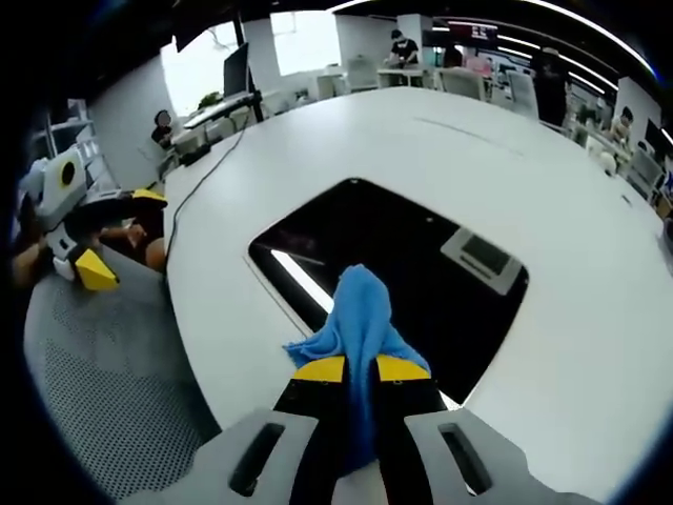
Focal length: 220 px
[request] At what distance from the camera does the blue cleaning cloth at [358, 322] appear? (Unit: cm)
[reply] Roughly 11.2 centimetres.
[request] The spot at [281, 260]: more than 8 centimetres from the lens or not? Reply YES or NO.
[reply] YES.
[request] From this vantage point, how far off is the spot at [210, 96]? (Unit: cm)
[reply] Roughly 164.1 centimetres.
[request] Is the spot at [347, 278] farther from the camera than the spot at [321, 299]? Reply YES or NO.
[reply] NO.
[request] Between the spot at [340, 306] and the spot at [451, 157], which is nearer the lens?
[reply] The spot at [340, 306].
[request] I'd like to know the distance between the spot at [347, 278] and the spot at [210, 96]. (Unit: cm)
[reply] Roughly 284.4 centimetres.
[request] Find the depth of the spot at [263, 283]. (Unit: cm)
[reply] Roughly 17.4 centimetres.
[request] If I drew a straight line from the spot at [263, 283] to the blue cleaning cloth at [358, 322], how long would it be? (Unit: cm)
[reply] Roughly 9.8 centimetres.
